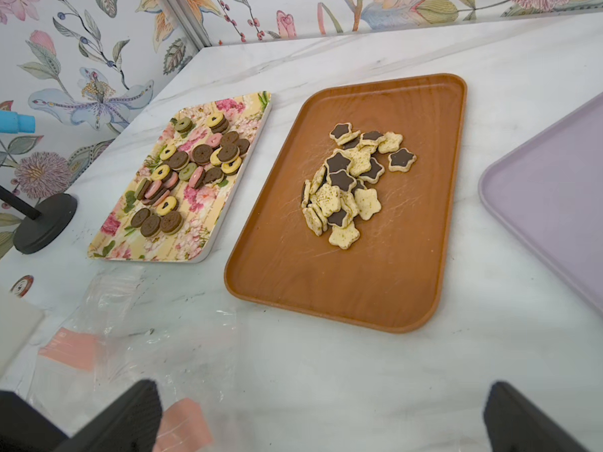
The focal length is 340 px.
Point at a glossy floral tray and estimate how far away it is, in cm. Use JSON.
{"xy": [120, 242], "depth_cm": 47.6}
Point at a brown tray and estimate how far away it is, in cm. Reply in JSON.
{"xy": [372, 285], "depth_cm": 30.5}
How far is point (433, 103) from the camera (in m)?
0.413
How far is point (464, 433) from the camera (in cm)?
22.3
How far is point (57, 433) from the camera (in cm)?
14.8
